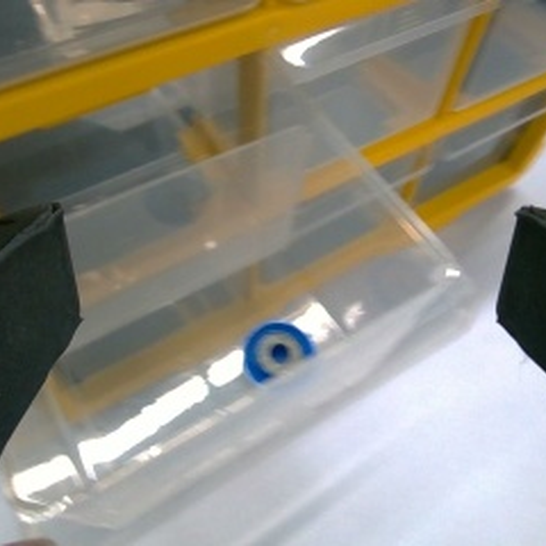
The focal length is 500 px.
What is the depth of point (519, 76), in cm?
28.8
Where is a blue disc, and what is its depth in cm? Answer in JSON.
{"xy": [280, 346], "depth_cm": 19.5}
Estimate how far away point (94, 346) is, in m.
0.264
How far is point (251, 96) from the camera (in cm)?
19.5
